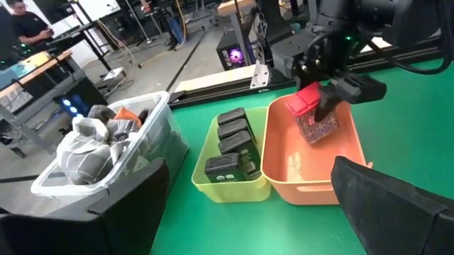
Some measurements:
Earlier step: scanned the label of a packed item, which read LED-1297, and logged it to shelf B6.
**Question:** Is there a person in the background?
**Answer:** Yes, at the upper left.

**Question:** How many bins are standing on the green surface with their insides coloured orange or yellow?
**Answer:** Two.

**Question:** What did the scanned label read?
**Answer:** LED-1297

**Question:** Distance of the orange tray near x=279, y=173 from the gripper fingertips in cm? Just the number.
**Answer:** 30.7

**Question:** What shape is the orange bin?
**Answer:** Rectangular with rounded corners.

